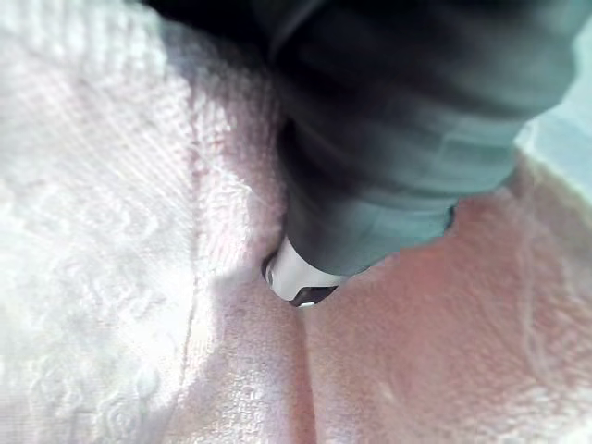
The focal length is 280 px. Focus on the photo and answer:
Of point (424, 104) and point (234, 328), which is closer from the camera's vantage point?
point (424, 104)

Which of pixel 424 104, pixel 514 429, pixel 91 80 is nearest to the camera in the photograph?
pixel 424 104

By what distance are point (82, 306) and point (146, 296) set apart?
2.2 centimetres

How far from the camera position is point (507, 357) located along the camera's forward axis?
0.351ft

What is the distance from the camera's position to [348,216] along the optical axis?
69 millimetres

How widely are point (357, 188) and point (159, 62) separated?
0.08 m

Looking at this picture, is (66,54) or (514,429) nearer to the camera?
(66,54)

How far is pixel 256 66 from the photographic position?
82 millimetres

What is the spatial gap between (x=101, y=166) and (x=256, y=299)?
0.221 feet

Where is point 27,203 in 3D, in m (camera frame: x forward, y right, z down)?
(0.091, -0.091, -0.009)

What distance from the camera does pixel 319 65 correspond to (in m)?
0.06

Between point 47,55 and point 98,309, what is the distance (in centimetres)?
7.7

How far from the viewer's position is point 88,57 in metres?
0.07

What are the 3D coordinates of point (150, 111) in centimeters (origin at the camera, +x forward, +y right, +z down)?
(8.3, -4.6, -3.6)

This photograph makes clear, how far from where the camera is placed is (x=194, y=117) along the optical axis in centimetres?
8.9

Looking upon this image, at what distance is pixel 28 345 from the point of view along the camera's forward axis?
95 millimetres

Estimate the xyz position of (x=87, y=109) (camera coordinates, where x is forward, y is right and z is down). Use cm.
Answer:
(7.6, -5.9, -3.3)

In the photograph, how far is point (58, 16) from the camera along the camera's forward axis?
0.07m

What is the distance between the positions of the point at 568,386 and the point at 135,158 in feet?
0.52

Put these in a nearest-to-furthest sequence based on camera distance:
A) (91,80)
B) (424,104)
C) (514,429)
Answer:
(424,104), (91,80), (514,429)

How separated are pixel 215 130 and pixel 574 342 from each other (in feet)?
0.46

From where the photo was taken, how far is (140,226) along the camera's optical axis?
8.7cm

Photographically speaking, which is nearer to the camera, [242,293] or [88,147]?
[88,147]
